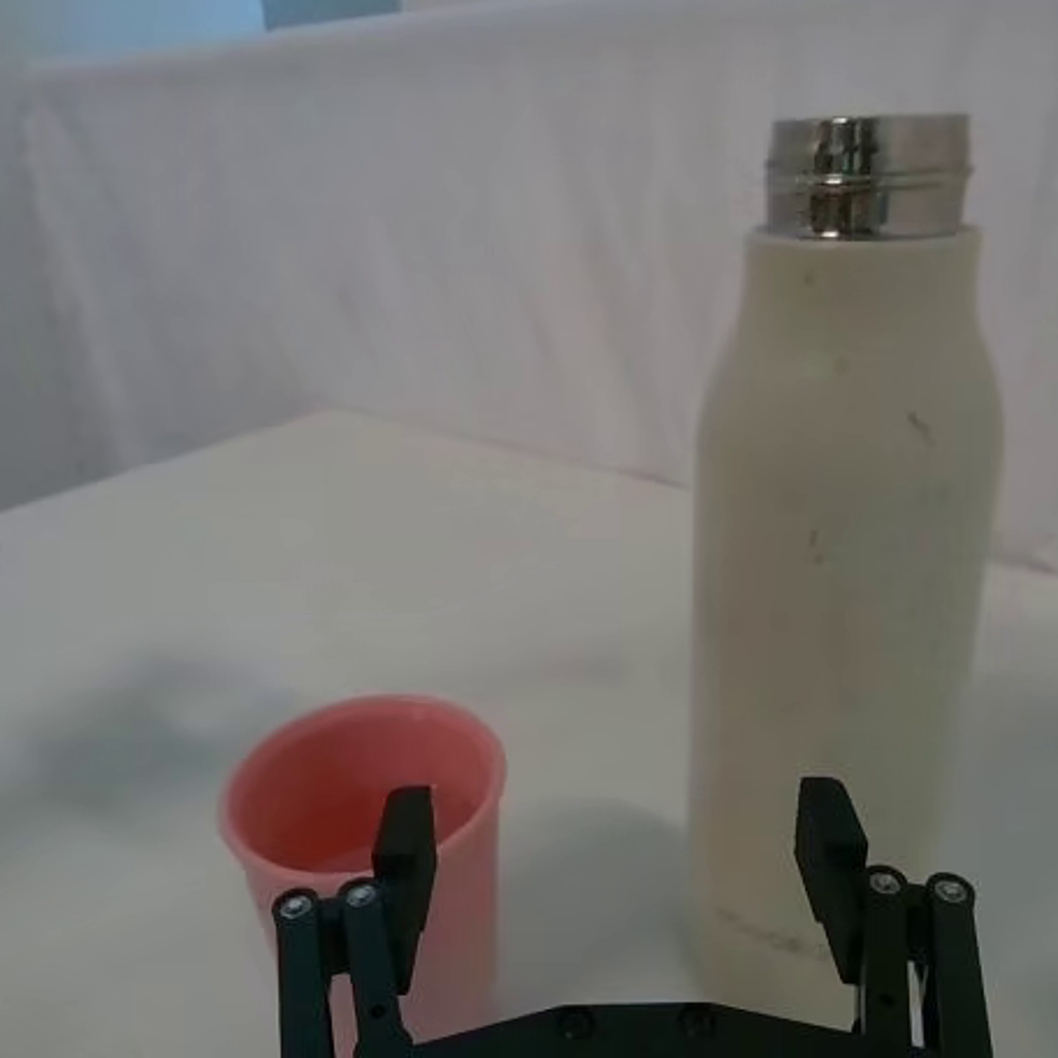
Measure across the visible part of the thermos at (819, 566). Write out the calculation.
Actual size ≈ 5.9 cm
Edges: (695, 560), (984, 575)
Size in the image = √((984 − 695)² + (575 − 560)²) = 289 px
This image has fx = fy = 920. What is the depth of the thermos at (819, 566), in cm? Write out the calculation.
Distance from the camera = focal length × actual size / size in the image = 920 × 5.9 / 289 = 18.8 cm
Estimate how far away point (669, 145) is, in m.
0.520
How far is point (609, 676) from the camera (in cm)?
40.8
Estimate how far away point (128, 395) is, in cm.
99.0
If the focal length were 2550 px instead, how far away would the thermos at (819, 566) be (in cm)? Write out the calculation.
Distance from the camera = focal length × actual size / size in the image = 2550 × 5.9 / 289 = 52.1 cm
